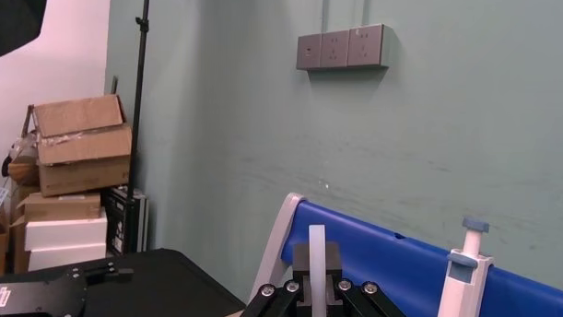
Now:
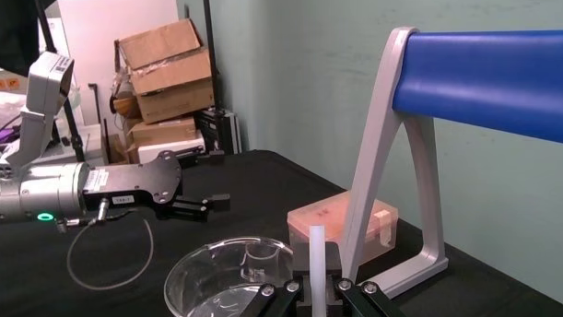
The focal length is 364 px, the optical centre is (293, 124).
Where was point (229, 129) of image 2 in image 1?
[138, 212]
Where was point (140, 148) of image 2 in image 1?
[30, 224]
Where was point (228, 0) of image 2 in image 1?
[160, 86]
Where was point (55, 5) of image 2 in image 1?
out of view
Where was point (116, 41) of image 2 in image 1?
[31, 106]
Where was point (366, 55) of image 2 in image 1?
[279, 168]
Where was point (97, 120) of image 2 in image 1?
out of view
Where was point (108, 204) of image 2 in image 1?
out of view
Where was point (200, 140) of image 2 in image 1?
[103, 220]
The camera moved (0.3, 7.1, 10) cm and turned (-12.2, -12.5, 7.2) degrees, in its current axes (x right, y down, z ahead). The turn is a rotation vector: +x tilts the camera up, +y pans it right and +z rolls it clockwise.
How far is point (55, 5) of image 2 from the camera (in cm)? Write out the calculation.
In image 1: out of view, so can't triangulate
Estimated depth ≈ 224.4 cm
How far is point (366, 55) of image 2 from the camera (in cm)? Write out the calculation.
In image 1: (279, 168)
Lens distortion: small
Without the rotation = (279, 168) rotated by (12.2, 12.5, -7.2) degrees = (360, 87)
Disparity in y = 87 - 55 = 32 px
Pixels from centre = 87 - 124 = -37 px
Depth = (focal length * move down - pixels from centre * move ahead) / disparity = (364 * 7.1 - (-37) * 10) / 32 = (2584.4 - (-370)) / 32 = 2954.4 / 32 = 92.3 cm
